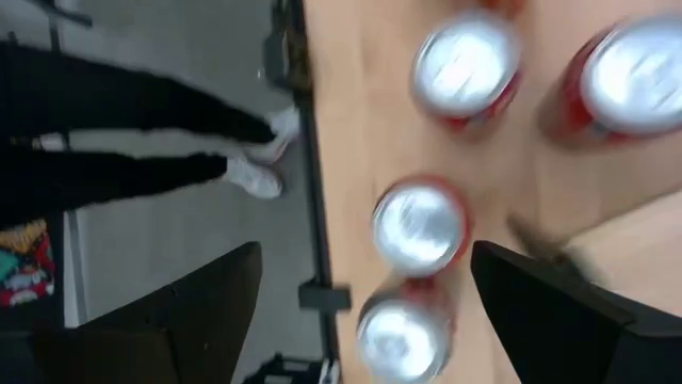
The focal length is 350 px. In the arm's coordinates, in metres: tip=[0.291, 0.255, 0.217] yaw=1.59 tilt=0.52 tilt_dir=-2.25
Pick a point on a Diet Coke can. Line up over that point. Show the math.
Diet Coke can: at (422, 224)
Going straight down, the gripper lands at: (426, 220)
Offset right in the image ≈ -0.002 m
Offset up in the image ≈ -0.003 m
Image right, in the arm's axes = (cos(yaw), sin(yaw)) = (cos(1.59), sin(1.59)) = (-0.019, 1.000)
Image up, in the arm's axes = (-sin(yaw), cos(yaw)) = (-1.000, -0.019)
Move = offset right × image right + offset up × image up = -0.002 × (-0.019, 1.000) + (-0.003) × (-1.000, -0.019) = (0.003, -0.002) m
Goal = tip + move = (0.291, 0.255) + (0.003, -0.002) = (0.294, 0.253) m
Distance to move = √(0.003² + (-0.002)²) = 0.004 m
Lined up already (within 0.02 m)? 0.004 < 0.02, so yes
